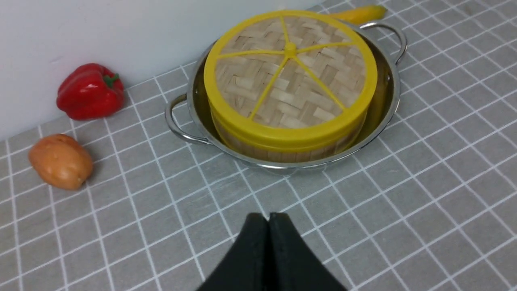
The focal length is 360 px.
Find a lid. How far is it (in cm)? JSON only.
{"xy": [291, 68], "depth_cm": 43.7}
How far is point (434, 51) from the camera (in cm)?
58.5
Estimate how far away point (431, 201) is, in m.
0.439
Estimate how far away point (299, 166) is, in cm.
40.3
